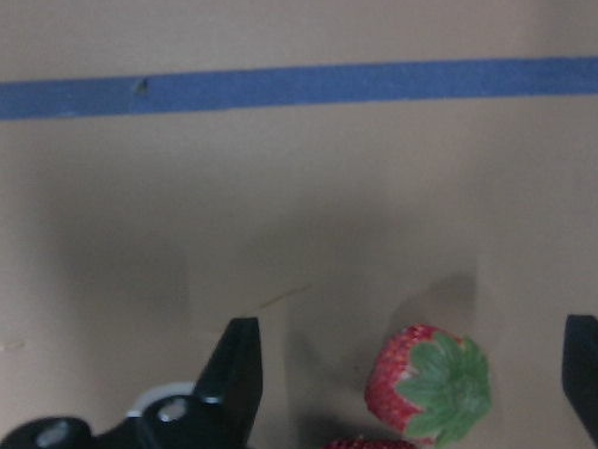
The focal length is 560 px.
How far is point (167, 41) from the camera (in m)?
0.140
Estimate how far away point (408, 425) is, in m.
0.140
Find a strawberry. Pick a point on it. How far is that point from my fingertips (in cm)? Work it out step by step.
Where the fingertips would meet: at (411, 341), depth ≈ 15.9 cm
Strawberry: at (426, 389), depth ≈ 13.9 cm
Ahead = object depth - fingertip depth = 13.9 - 15.9 = -2.0 cm
Right of the fingertips ≈ 0.2 cm
Down from the fingertips ≈ 0.7 cm
Total distance = sqrt(ahead^2 + right^2 + down^2) = sqrt((-2.0)^2 + 0.2^2 + 0.7^2) = 2.1 cm
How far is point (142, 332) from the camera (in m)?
0.164
